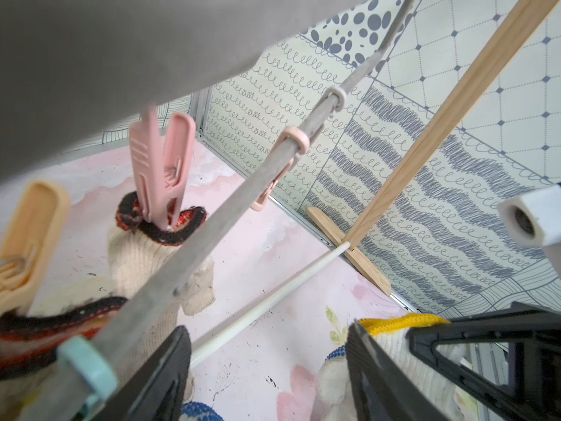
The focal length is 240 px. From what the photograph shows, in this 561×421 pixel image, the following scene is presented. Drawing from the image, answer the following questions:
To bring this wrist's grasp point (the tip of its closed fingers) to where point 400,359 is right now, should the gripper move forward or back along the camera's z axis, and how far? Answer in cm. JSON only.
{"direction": "forward", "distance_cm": 7.6}

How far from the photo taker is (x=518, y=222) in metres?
0.168

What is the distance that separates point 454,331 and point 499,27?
275mm

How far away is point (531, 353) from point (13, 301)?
24.9cm

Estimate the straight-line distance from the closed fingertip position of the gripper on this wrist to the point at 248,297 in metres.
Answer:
0.254

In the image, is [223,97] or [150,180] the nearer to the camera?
[150,180]

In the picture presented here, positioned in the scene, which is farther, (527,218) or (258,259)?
(258,259)

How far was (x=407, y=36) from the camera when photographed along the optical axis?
1.131 feet

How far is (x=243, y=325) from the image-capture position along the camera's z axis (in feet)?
1.002

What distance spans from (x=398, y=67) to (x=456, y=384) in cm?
37.7

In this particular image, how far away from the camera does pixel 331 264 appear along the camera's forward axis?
1.470ft

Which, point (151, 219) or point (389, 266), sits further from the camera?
point (389, 266)

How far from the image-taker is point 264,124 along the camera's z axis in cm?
52.6

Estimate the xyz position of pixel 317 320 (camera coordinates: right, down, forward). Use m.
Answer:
(0.053, 0.153, 0.360)

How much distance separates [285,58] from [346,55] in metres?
0.114

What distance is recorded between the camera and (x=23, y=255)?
72mm

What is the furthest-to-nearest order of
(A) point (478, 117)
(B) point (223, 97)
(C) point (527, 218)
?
(B) point (223, 97)
(A) point (478, 117)
(C) point (527, 218)

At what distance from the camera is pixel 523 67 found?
30.5cm

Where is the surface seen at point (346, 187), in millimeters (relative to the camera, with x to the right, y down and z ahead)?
(134, -45, 492)

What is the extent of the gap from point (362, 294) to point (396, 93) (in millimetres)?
318

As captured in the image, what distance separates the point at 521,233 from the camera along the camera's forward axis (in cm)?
16.8

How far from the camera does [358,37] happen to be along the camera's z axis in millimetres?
373

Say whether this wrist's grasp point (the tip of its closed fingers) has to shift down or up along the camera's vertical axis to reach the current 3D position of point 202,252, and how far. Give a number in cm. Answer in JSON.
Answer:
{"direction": "up", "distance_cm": 3.6}

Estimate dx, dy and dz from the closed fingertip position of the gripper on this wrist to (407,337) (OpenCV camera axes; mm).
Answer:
(93, 34, 75)

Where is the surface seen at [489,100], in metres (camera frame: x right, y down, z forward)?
(0.283, -0.140, 0.334)

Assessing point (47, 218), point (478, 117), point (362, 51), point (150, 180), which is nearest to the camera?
point (47, 218)

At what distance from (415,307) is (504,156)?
29.1cm
